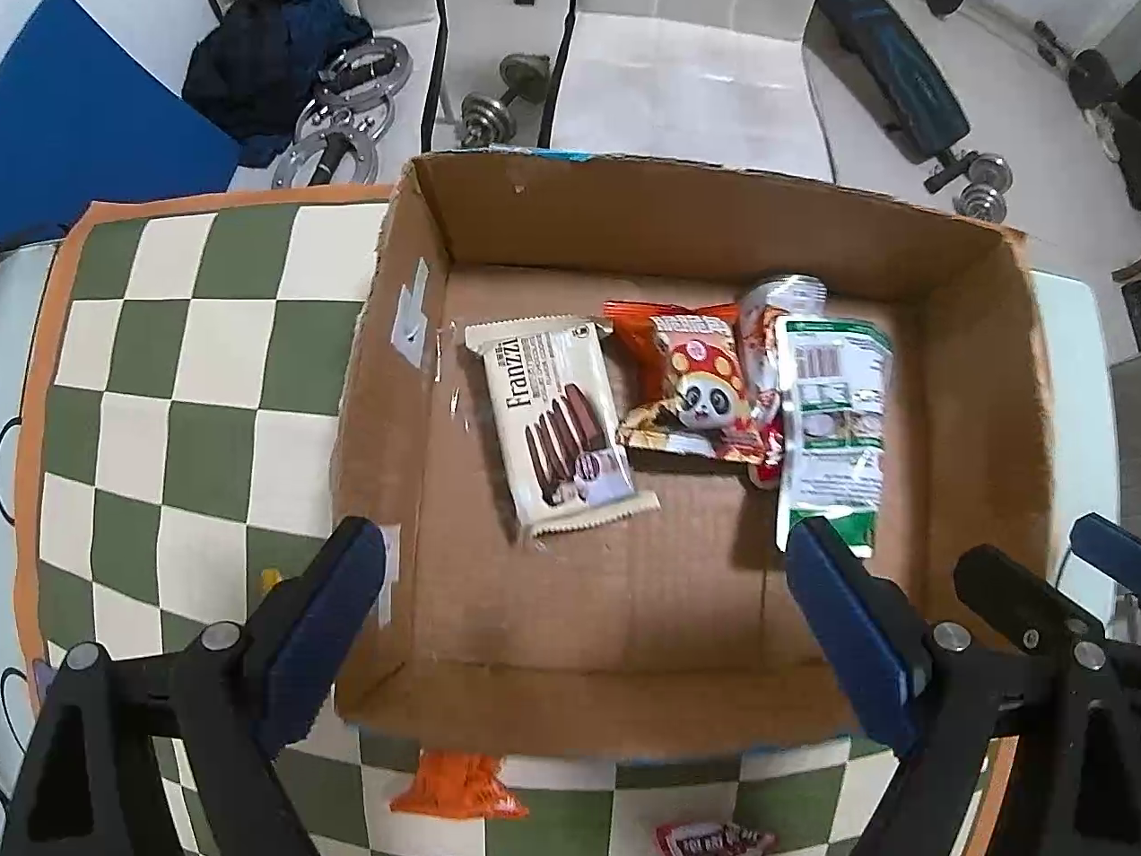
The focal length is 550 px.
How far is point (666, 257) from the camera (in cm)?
30.5
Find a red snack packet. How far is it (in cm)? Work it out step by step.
Location: (691, 375)
Edges: (677, 306), (693, 453)
Apparent span = √((693 − 677)² + (453 − 306)²) = 148 px
True span ≈ 7.8 cm
Distance = focal length × true span / apparent span = 550 × 7.8 / 148 = 29.0 cm
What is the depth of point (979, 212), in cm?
114.2
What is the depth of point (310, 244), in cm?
33.1
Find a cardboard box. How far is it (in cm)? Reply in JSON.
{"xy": [660, 634], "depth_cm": 27.6}
